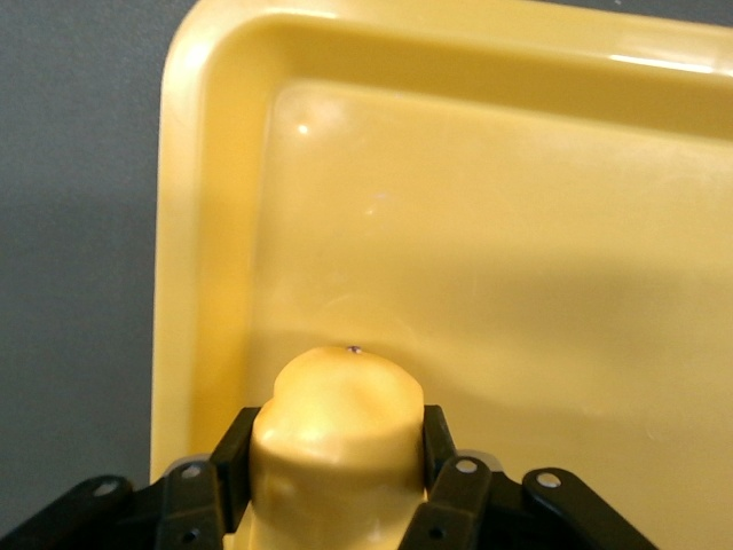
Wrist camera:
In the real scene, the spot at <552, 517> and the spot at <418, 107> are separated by 0.13 meters, point to point.
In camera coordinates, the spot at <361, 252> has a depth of 0.16 meters.
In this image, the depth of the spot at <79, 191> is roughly 0.17 meters.
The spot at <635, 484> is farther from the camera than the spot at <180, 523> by 0.09 meters.
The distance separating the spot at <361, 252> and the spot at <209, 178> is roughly 0.06 meters.
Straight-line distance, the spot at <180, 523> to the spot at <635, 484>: 0.18 meters.
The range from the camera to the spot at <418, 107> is 0.15 meters.
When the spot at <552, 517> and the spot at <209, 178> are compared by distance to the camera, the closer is the spot at <552, 517>.
